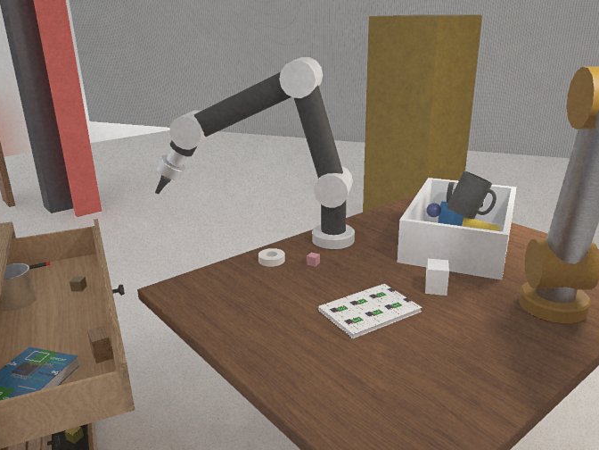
depth check: the mug near (471, 195) vs the book near (369, 310), which is farther Answer: The mug.
In the actual world, the mug near (471, 195) is how far from pixel (377, 101)? No need to be exact. Answer: approx 5 ft
farther from camera: pixel (484, 220) than the block near (437, 277)? Reply YES or NO. Answer: YES
